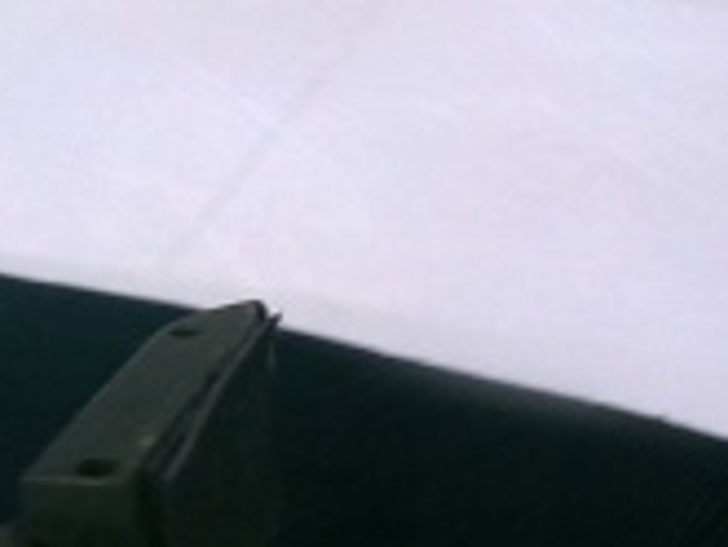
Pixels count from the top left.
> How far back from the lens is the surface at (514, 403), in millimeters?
~159 mm
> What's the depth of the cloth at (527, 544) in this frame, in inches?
~5.1 in
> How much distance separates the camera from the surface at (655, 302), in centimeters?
~18.6 cm
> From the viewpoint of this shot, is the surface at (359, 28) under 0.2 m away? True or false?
False
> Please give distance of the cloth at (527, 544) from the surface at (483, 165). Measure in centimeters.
~11.5 cm
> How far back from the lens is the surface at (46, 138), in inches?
~10.2 in
